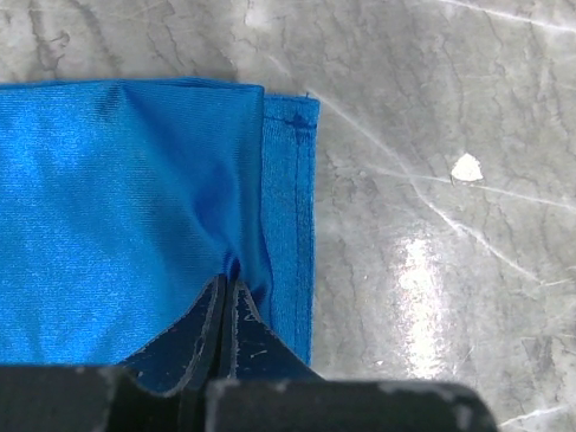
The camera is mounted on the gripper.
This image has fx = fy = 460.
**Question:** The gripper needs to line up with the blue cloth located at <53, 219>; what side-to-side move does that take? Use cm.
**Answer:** Approximately 6cm to the left.

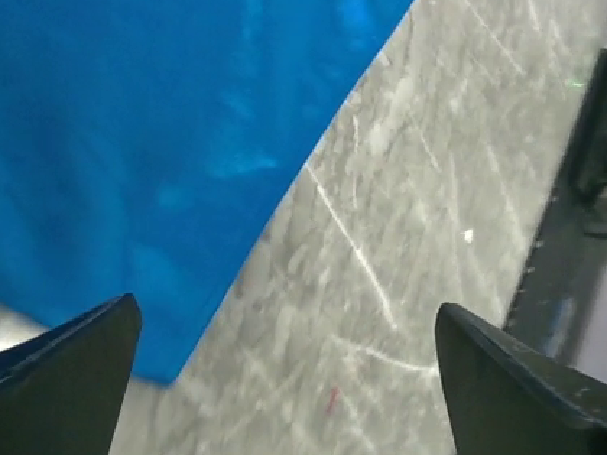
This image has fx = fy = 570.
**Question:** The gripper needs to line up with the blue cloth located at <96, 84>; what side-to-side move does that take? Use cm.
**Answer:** Approximately 7cm to the left.

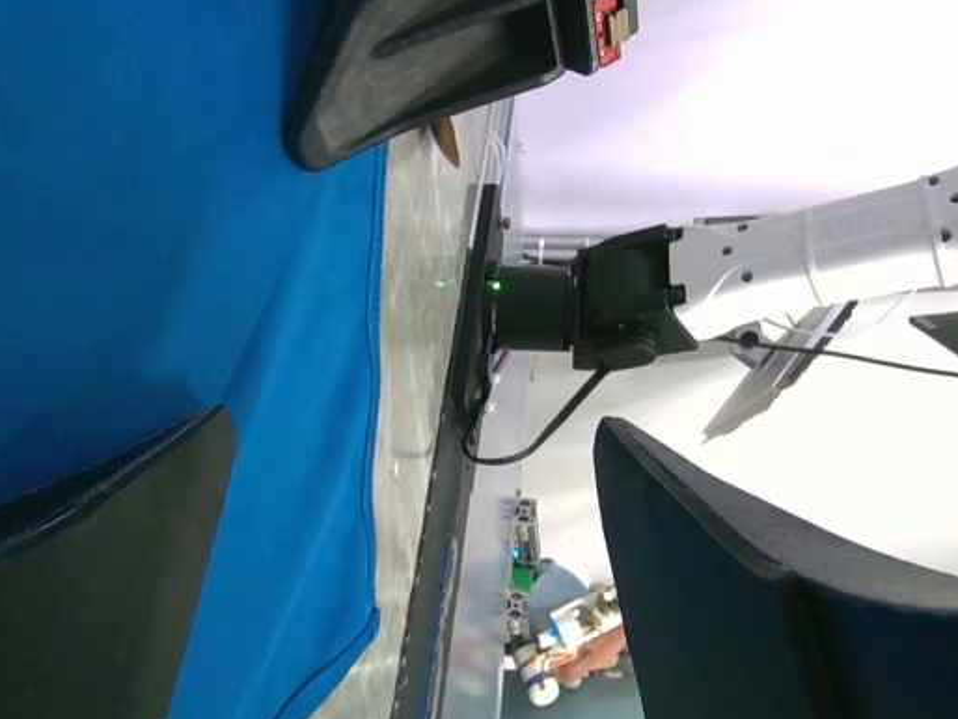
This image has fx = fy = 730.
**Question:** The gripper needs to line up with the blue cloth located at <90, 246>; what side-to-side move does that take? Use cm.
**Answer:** Approximately 6cm to the left.

